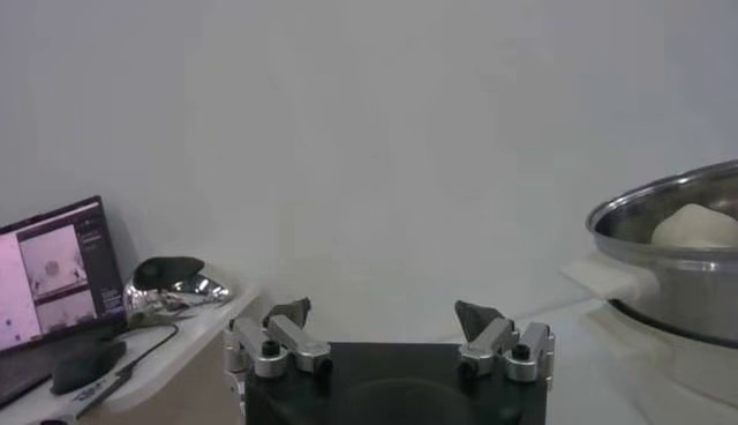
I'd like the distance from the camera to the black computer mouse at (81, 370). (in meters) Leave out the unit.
0.476

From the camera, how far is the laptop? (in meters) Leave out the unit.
0.748

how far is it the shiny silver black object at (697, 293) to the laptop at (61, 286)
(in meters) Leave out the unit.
0.983

